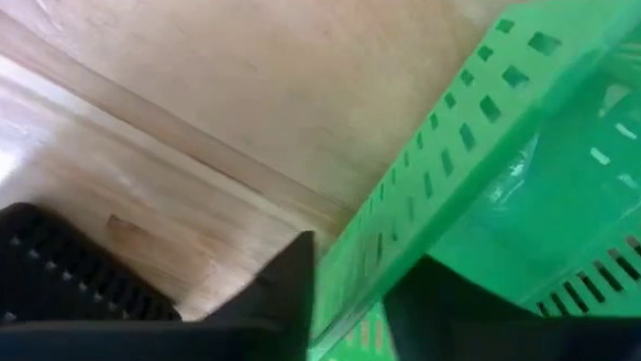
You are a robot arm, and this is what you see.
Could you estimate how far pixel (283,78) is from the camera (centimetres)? 12.1 centimetres
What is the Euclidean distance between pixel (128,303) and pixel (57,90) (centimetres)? 9.2 centimetres
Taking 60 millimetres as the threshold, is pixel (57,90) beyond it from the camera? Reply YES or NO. YES
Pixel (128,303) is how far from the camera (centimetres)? 15.6 centimetres
